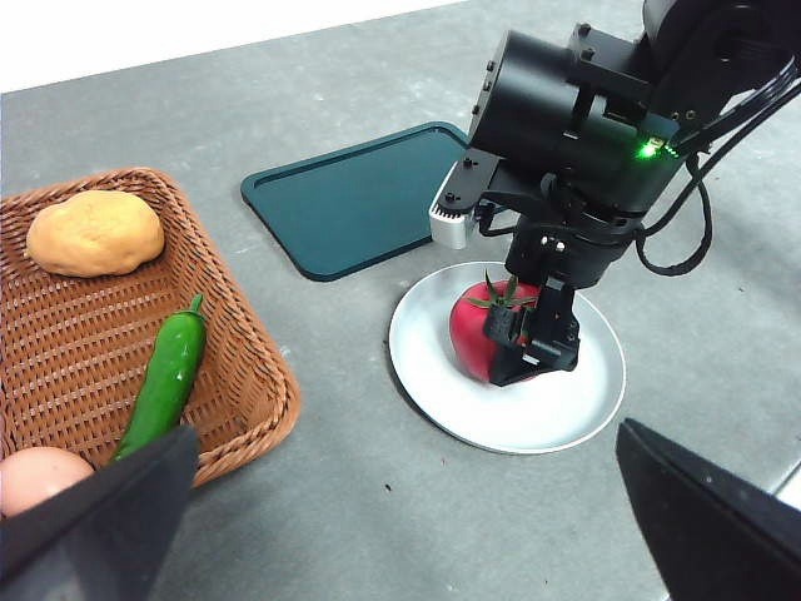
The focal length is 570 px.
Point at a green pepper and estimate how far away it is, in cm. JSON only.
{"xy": [169, 377], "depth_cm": 37.8}
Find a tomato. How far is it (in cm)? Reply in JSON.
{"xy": [474, 328], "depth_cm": 41.8}
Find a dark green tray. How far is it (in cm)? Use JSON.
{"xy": [352, 193], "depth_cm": 58.2}
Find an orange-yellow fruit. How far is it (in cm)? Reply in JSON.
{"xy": [95, 231], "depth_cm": 42.2}
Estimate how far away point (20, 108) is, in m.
0.63
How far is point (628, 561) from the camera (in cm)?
36.7
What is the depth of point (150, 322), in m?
0.44
